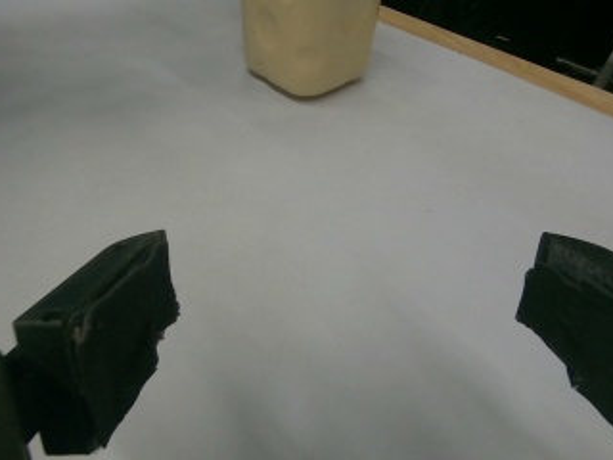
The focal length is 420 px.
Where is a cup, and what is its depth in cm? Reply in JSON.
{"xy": [313, 37], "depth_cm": 28.1}
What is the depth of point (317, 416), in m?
0.160
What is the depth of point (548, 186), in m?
0.270
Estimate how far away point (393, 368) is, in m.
0.176
